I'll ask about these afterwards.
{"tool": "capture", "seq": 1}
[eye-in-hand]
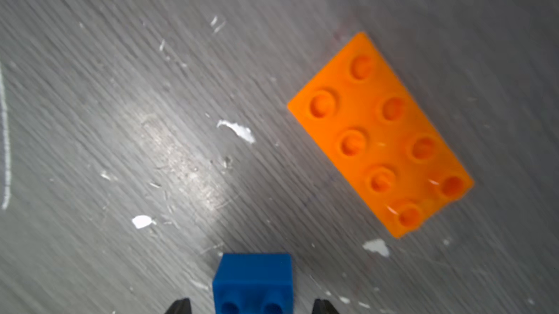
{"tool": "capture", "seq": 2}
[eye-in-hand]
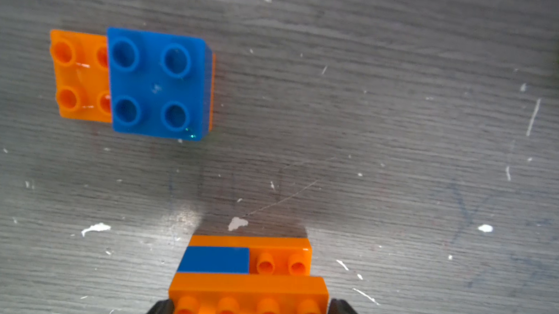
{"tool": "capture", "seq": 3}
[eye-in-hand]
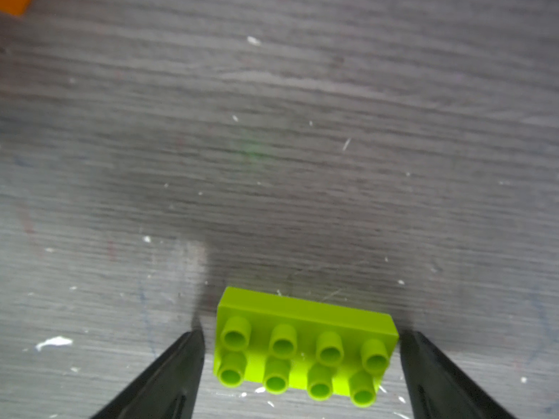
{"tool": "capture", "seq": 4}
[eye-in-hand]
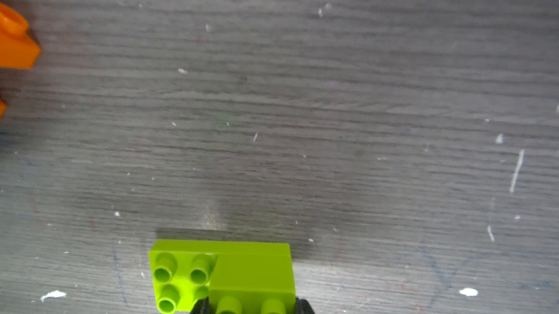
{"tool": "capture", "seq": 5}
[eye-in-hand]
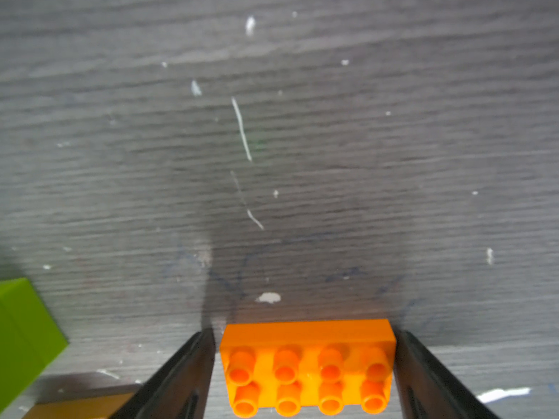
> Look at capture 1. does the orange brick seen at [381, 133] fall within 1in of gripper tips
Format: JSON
{"estimate": false}
